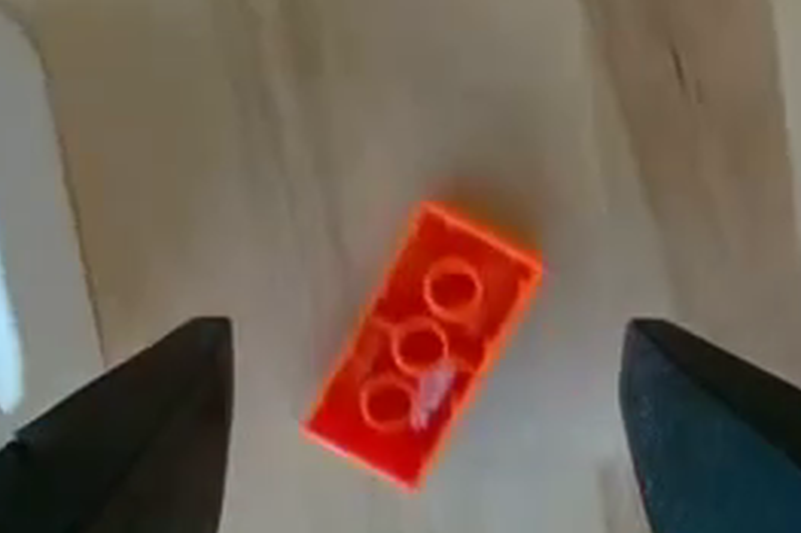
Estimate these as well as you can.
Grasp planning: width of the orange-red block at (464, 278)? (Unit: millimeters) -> It's about 31 mm across.
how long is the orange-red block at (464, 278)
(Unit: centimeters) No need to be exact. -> Best guess, 6 cm.
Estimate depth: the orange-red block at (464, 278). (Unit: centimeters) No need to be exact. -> 23 cm, roughly.
